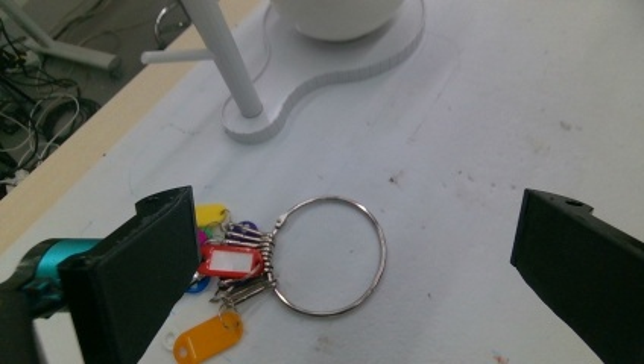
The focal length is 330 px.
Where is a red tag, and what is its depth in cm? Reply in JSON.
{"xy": [231, 261], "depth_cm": 22.9}
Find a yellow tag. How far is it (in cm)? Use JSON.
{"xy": [216, 334], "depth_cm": 21.8}
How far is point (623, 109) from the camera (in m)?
0.263
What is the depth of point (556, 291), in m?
0.078
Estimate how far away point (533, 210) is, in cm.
8.6
